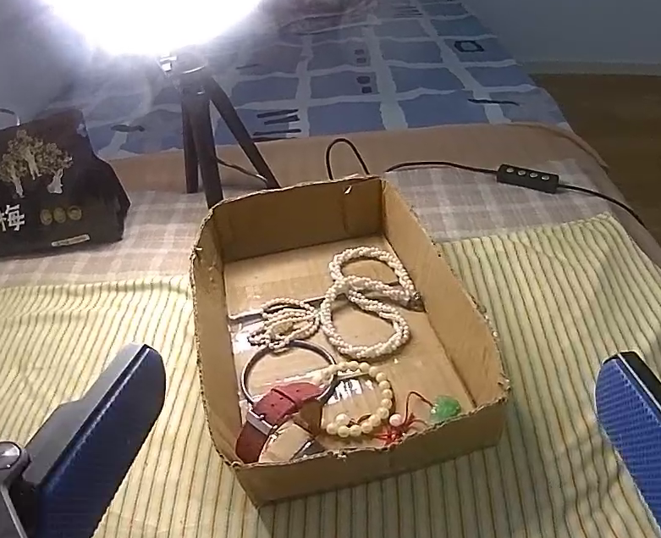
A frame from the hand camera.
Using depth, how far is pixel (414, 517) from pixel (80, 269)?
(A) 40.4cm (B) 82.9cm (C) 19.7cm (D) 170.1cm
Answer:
(A)
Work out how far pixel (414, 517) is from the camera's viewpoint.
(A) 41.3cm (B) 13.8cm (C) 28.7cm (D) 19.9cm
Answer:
(C)
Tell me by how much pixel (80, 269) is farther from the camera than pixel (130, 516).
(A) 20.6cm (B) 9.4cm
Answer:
(A)
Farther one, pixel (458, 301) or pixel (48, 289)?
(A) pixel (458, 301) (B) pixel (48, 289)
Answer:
(B)
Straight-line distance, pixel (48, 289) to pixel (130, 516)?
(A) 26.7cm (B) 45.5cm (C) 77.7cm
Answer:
(A)
